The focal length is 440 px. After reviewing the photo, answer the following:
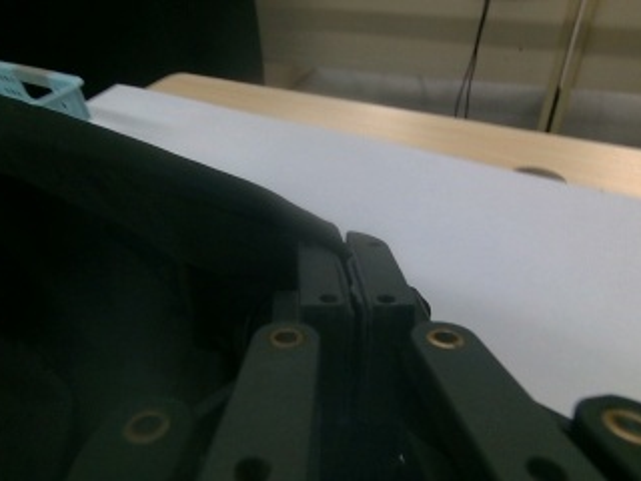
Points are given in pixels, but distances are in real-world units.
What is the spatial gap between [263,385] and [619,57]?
147.2cm

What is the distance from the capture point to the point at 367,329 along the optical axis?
0.267ft

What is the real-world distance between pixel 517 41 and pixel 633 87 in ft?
1.08

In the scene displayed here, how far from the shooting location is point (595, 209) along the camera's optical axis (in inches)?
12.32

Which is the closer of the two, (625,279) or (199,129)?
(625,279)

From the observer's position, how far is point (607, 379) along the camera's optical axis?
8.73 inches

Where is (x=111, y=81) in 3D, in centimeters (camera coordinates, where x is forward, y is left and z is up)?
(88.4, 43.7, 33.3)

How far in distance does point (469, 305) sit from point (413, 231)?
0.07 m

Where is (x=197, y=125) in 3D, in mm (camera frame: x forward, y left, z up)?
(480, 138, 129)

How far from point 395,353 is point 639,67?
4.760ft

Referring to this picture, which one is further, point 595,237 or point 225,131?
point 225,131

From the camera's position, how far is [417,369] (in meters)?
0.07

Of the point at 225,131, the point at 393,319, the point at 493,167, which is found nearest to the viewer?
the point at 393,319

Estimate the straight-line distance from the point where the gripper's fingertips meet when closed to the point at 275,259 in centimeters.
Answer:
2.4

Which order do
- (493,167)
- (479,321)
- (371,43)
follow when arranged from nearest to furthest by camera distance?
(479,321) < (493,167) < (371,43)

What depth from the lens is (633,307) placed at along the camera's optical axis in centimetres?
25.1

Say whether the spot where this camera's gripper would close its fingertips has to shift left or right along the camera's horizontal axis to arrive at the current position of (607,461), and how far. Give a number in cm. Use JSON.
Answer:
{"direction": "right", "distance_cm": 2.9}

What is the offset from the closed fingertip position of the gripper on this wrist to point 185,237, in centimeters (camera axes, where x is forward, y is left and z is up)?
(2.7, 4.7, 0.7)

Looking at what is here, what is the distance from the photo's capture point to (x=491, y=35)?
1.29 meters

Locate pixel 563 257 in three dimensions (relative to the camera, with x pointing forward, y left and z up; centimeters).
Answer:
(28.3, -15.4, -1.1)

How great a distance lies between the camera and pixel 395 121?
0.47m

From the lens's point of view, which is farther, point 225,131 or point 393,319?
point 225,131

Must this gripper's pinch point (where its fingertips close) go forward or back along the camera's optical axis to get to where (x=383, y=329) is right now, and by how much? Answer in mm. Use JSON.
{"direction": "back", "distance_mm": 32}

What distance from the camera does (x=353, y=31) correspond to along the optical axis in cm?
147.1

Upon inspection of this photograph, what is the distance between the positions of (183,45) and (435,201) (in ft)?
3.01

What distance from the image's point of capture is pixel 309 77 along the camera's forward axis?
165.8 centimetres

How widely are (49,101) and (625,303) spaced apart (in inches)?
18.00
